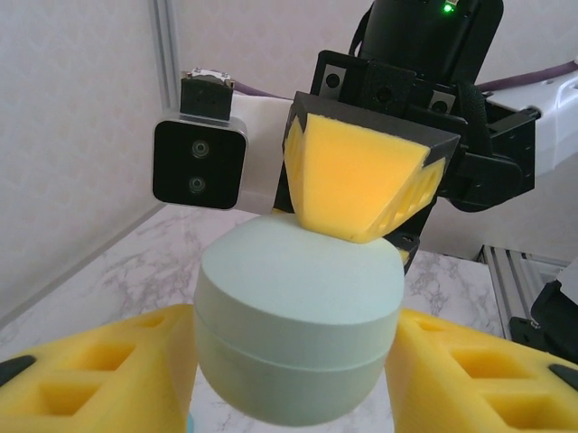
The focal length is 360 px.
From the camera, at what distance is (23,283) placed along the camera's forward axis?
1.859 ft

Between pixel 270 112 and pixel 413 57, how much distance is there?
82 millimetres

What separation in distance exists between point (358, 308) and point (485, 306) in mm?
634

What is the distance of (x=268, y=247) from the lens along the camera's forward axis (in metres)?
0.076

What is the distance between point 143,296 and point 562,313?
1.905 ft

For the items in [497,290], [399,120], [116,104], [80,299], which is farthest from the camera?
[116,104]

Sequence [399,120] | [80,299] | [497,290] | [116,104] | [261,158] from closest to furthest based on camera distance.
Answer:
1. [399,120]
2. [261,158]
3. [80,299]
4. [497,290]
5. [116,104]

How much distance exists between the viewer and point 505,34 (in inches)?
22.65

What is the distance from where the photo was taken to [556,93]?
234mm

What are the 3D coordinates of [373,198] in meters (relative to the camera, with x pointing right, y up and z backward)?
(0.021, 0.004, -0.085)

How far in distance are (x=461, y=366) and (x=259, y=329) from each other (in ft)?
0.122

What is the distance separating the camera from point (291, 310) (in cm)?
6.1

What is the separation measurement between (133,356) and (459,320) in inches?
23.70

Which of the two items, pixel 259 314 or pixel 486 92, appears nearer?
pixel 259 314

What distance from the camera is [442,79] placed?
0.639 feet

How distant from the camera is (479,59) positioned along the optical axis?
20.5cm

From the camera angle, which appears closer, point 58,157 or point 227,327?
point 227,327

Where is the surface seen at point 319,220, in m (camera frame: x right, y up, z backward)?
(0.008, -0.001, -0.083)

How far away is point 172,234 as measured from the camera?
2.402ft

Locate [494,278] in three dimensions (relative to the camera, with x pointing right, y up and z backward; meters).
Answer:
(0.391, -0.116, -0.659)

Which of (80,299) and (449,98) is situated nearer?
(449,98)

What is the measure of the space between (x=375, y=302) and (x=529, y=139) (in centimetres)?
22.0

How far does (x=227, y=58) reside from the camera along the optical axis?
2.430ft
